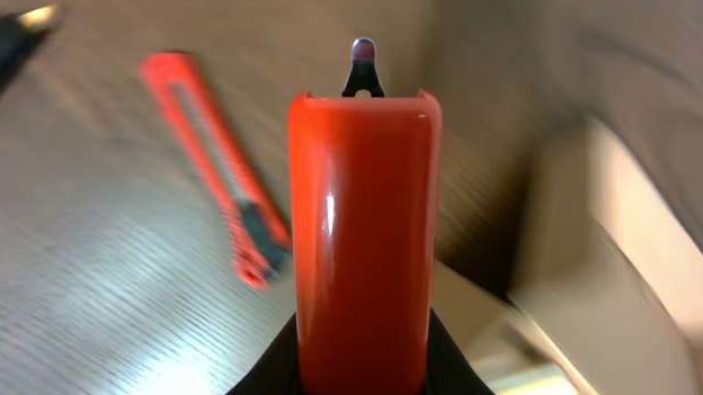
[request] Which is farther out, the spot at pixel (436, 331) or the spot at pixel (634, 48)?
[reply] the spot at pixel (634, 48)
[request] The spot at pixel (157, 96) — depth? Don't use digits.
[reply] twenty-two centimetres
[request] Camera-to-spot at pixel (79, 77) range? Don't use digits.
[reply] twenty-one centimetres
